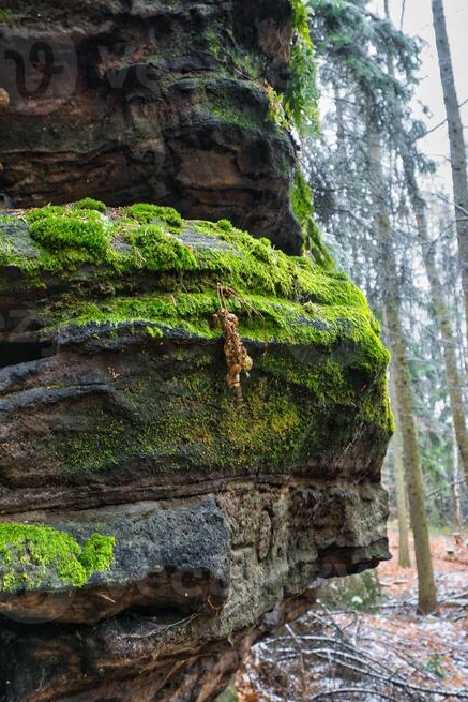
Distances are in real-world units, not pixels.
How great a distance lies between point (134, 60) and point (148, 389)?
249cm

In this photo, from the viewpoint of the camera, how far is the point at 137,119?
416 centimetres

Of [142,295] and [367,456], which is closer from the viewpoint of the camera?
[142,295]

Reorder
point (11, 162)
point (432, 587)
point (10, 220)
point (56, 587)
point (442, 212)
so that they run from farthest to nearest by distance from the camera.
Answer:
point (442, 212) → point (432, 587) → point (11, 162) → point (10, 220) → point (56, 587)

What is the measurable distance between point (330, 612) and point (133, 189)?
23.7 ft

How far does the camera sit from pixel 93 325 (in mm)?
2848

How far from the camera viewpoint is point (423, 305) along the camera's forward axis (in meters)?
13.3

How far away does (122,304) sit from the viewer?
300cm

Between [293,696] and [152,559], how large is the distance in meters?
5.67

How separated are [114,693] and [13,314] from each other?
81.2 inches

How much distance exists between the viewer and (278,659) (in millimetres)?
7869

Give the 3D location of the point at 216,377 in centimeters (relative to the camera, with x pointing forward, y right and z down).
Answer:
(315, -9, 14)

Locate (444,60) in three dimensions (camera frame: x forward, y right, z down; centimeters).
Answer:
(1250, 433, -597)

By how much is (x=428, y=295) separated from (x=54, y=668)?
1389cm

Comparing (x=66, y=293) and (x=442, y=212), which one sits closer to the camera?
(x=66, y=293)

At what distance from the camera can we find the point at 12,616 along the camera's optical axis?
8.67 feet

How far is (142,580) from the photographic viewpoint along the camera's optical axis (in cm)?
283

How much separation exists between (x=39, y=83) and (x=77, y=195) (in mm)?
789

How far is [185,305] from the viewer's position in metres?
3.08

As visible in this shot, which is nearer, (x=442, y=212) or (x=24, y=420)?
(x=24, y=420)

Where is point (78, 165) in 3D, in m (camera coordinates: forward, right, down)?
(4.23, -1.08, -1.29)

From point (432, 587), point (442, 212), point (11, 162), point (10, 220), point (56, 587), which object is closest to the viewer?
point (56, 587)

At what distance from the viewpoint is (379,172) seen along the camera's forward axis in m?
12.4
